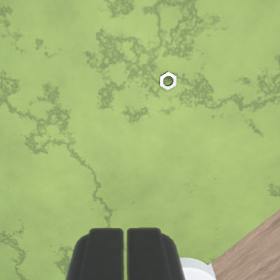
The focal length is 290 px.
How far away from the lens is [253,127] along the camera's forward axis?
32.5 centimetres

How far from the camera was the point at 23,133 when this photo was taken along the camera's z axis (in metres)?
0.32

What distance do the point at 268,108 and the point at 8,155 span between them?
11.77 inches

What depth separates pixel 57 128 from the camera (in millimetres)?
321

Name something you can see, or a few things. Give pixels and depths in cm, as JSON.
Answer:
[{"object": "nut", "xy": [171, 84], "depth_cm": 29.9}]

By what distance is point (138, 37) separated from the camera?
11.29 inches

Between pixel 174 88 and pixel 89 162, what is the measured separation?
130 millimetres

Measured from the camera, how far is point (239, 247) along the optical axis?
1.42 metres

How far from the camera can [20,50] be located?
289 millimetres

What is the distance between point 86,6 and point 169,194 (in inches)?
9.08

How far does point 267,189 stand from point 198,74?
165mm

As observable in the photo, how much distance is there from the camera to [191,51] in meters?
0.29

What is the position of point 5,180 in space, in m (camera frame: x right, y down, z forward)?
(-0.167, 0.051, 0.345)

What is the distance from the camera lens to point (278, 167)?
0.34 metres

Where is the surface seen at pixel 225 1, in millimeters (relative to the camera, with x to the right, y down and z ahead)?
(80, -131, 277)
